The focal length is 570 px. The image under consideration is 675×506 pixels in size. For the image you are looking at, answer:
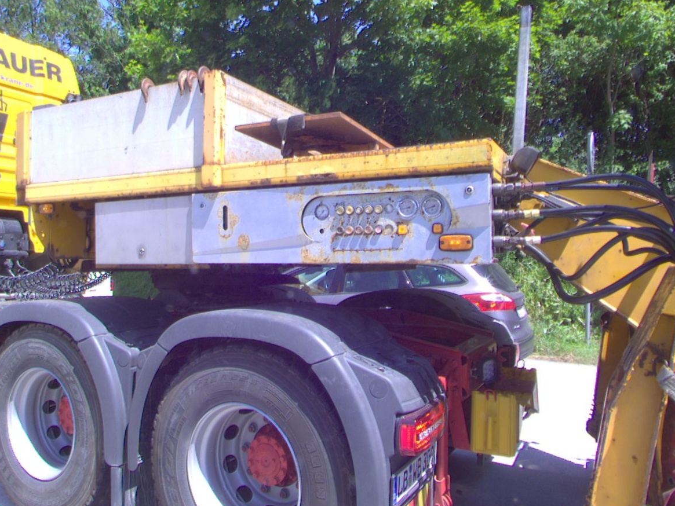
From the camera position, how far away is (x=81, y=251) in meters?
3.23

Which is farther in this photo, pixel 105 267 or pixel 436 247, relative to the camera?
pixel 105 267

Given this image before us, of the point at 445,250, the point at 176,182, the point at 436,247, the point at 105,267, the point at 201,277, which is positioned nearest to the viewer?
the point at 445,250

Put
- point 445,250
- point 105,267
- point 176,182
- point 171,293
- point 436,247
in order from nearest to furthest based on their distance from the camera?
point 445,250 < point 436,247 < point 176,182 < point 171,293 < point 105,267

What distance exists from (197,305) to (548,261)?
2.04m

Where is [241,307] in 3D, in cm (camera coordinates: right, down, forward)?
(-62, 33, 359)

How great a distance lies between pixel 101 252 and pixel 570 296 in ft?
8.48

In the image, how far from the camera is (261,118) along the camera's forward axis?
262 centimetres

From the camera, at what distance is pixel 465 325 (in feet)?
12.4

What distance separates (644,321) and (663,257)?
1.07 ft

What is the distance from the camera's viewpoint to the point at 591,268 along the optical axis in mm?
2349

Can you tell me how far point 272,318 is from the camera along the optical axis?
13.3 ft

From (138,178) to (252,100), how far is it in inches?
24.7

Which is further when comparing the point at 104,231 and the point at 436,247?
the point at 104,231

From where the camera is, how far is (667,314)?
2012 mm

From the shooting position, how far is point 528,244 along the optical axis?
2020mm

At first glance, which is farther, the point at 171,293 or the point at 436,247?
the point at 171,293

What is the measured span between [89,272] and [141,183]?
1271 millimetres

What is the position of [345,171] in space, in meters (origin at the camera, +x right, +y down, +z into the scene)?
(0.02, -0.29, 2.14)

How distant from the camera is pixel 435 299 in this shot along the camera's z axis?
3969mm

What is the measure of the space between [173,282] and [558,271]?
1932 millimetres

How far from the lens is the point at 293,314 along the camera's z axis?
13.5 ft

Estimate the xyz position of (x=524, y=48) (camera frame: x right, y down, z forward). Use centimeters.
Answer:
(74, -79, 237)
